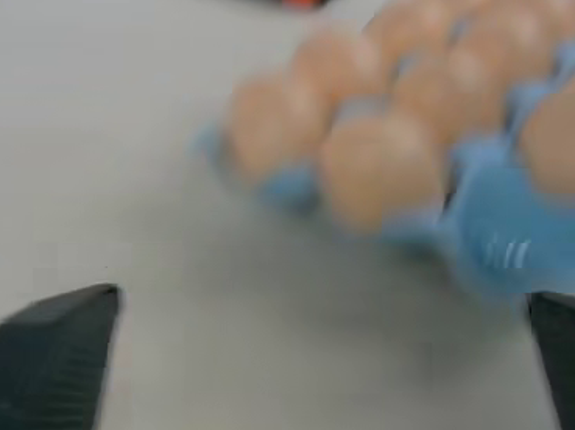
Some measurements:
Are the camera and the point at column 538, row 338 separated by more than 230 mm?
no
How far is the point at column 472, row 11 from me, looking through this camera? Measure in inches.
11.4 in
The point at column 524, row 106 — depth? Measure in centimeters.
22.8 cm
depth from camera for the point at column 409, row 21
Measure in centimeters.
26.9 cm
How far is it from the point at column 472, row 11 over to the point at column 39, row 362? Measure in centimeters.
27.1 cm
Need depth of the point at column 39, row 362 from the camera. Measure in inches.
2.6 in
